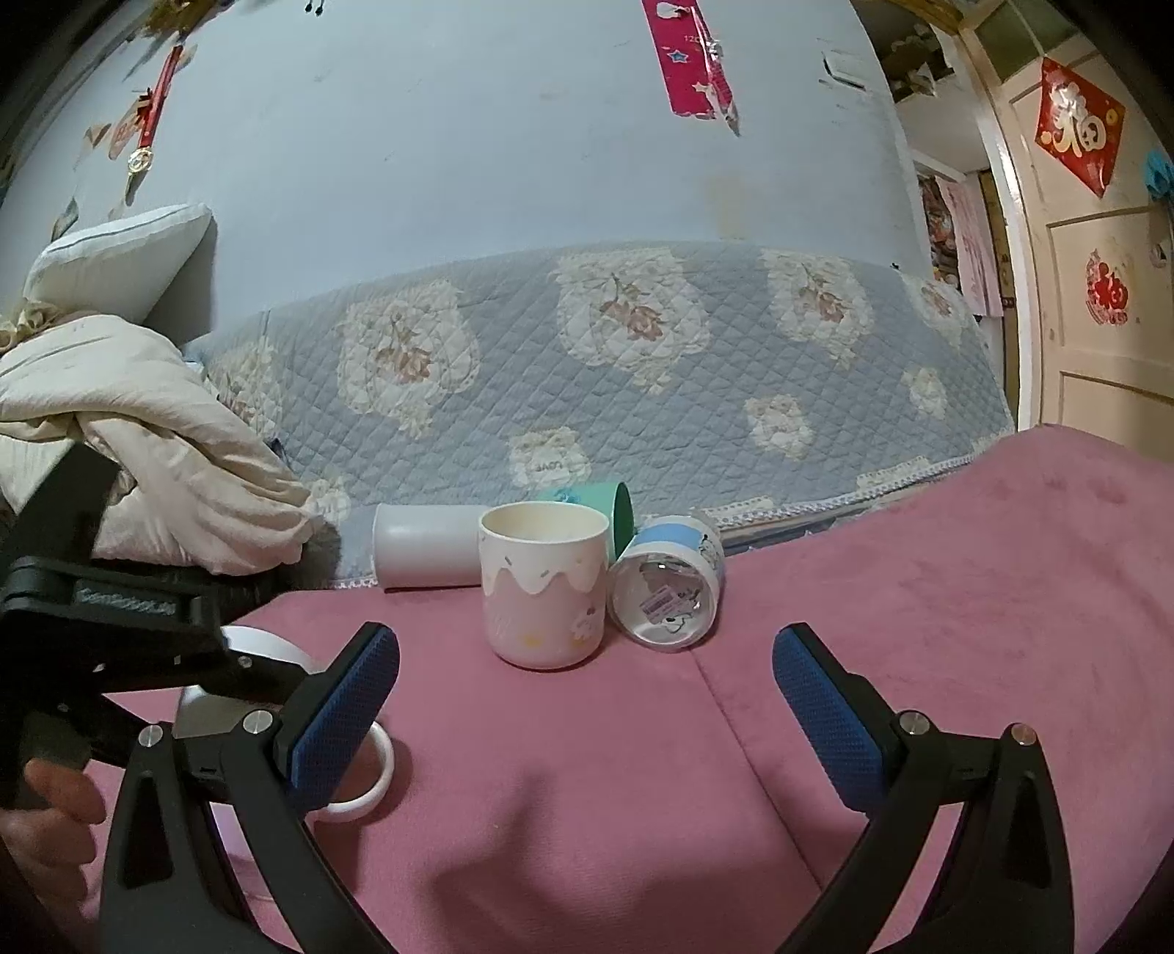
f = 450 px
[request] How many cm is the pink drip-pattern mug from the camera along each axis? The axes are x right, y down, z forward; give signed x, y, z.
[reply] (-2.3, 3.1, 24.5)
